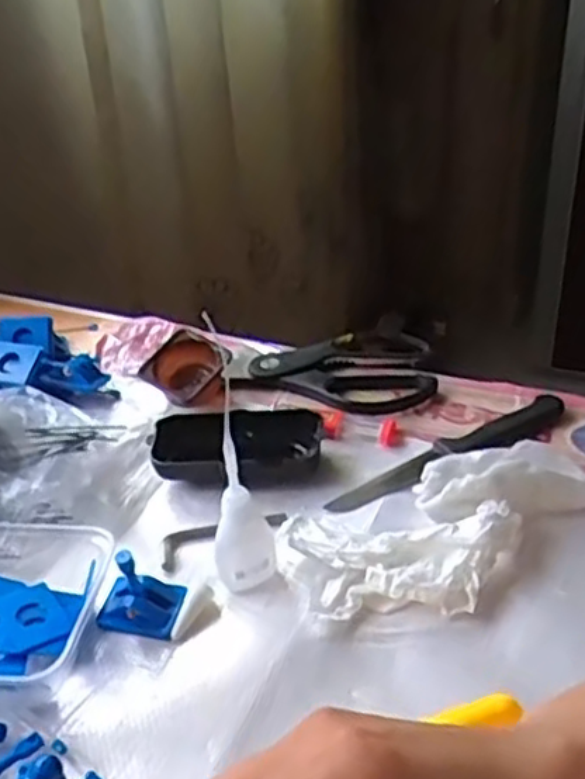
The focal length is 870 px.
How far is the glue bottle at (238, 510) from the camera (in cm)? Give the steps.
Edge pixels: (229, 352), (229, 594)
Physical size ≈ 12.3 cm
Size in pixels = 594 - 352 = 242 px
Distance from the camera = focal length · physical size / size in pixels = 870 · 12.3 / 242 = 44.2 cm
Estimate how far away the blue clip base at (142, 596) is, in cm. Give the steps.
Edge pixels: (128, 551), (103, 631)
Physical size ≈ 4.5 cm
Size in pixels = √((128 - 103)² + (631 - 551)²) = 84 px
Distance from the camera = focal length · physical size / size in pixels = 870 · 4.5 / 84 = 46.6 cm
